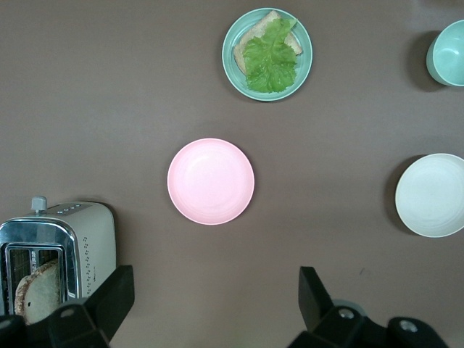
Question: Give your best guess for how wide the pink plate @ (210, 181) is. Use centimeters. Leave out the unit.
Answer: 20

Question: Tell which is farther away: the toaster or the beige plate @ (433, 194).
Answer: beige plate

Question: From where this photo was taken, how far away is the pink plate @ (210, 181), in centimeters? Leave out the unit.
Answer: 66

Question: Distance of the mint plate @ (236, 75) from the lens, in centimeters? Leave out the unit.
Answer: 63

